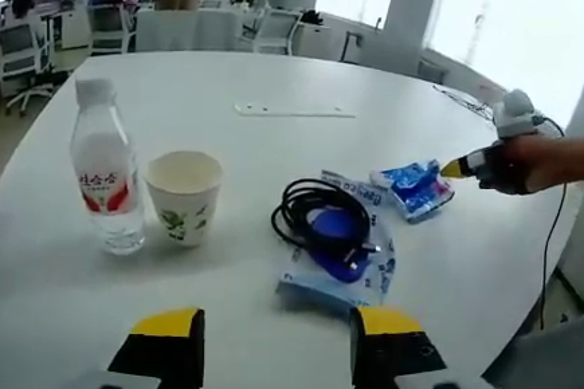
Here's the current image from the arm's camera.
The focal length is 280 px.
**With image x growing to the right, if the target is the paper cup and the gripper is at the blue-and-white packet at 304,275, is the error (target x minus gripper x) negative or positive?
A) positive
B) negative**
B

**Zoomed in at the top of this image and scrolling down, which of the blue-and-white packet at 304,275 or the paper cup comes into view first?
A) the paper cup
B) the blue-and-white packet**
A

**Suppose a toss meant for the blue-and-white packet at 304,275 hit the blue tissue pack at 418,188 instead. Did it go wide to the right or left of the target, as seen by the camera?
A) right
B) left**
A

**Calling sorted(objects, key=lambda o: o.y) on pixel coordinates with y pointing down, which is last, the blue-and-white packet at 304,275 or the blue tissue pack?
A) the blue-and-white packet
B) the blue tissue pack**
A

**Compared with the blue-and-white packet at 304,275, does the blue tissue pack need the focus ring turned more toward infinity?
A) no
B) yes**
B

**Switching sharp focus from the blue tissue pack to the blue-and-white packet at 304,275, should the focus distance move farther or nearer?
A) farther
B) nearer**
B

